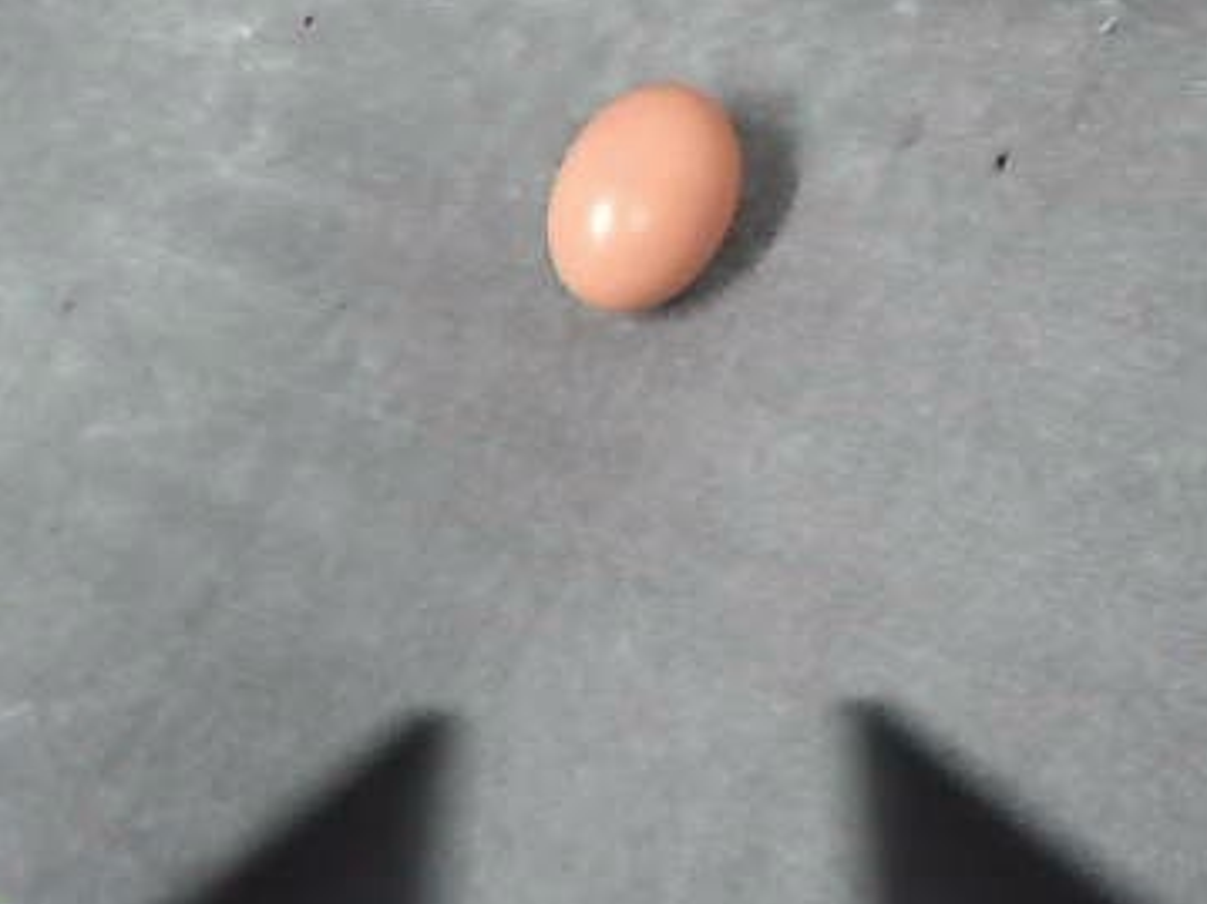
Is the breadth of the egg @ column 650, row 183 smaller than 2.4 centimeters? Nope
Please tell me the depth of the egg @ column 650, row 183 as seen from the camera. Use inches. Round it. 14 inches or so.
